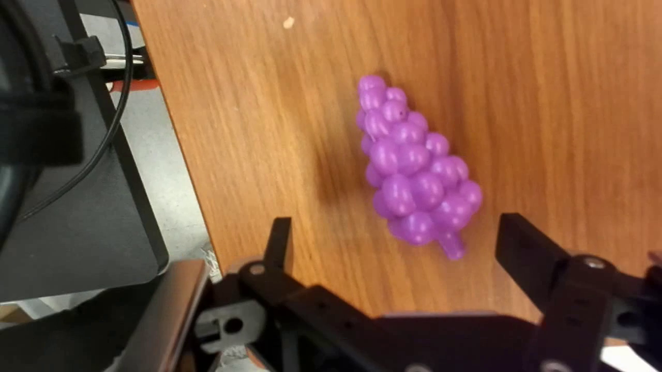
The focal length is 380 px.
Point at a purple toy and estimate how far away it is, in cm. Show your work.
Pixel: (428, 197)
Edges: (373, 197), (447, 139)
Span in the image = √((447 − 373)² + (197 − 139)²) = 94 px
Physical span ≈ 4.3 cm
Depth = focal length × physical span ÷ span in the image = 380 × 4.3 ÷ 94 = 17.4 cm
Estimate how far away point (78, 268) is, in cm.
28.2
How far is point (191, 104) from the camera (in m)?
0.196
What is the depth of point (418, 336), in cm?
8.8
